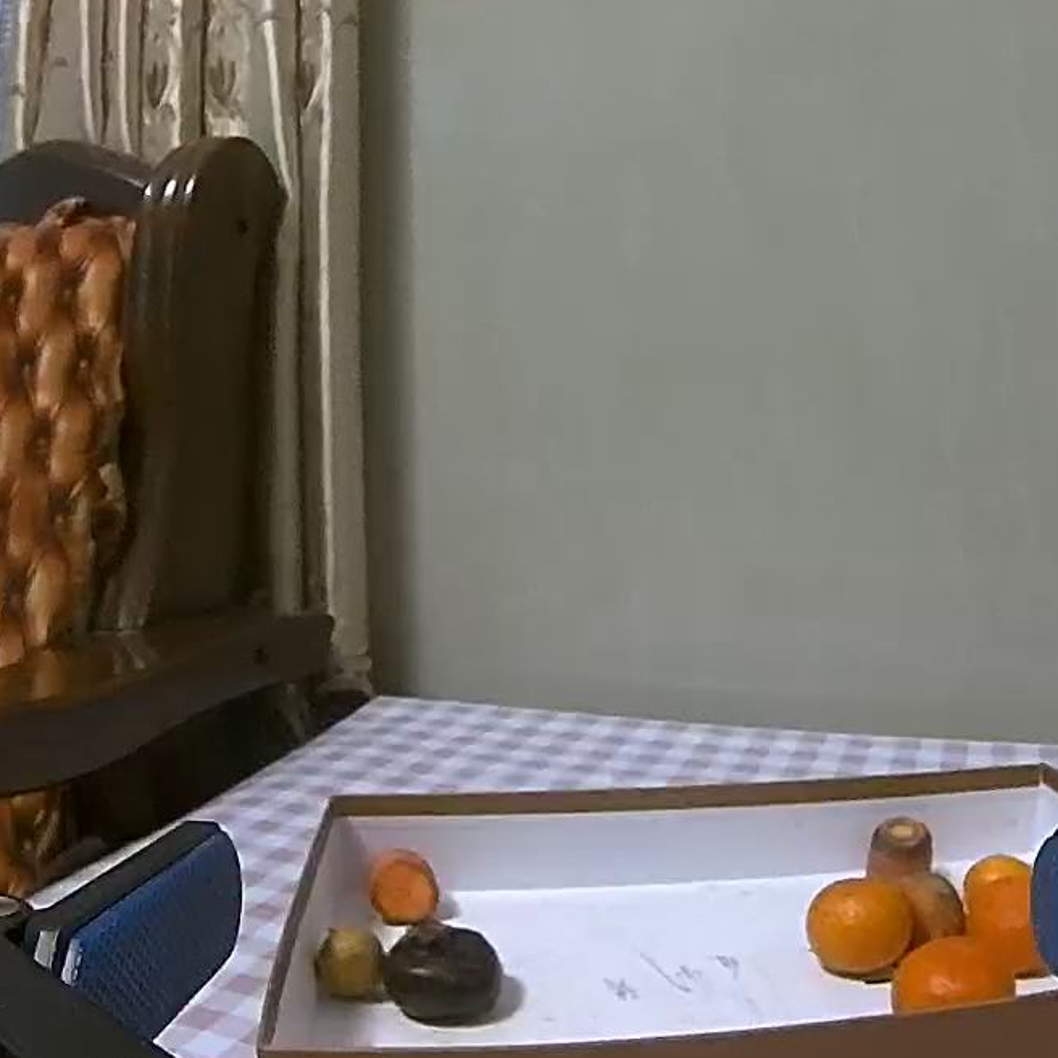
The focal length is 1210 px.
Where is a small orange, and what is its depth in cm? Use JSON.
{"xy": [860, 918], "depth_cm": 42.1}
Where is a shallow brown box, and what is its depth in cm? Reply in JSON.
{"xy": [608, 933], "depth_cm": 47.0}
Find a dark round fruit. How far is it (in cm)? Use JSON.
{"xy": [439, 976], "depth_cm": 39.1}
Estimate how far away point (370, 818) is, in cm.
50.1
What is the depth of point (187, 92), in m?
0.816
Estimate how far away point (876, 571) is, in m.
0.788
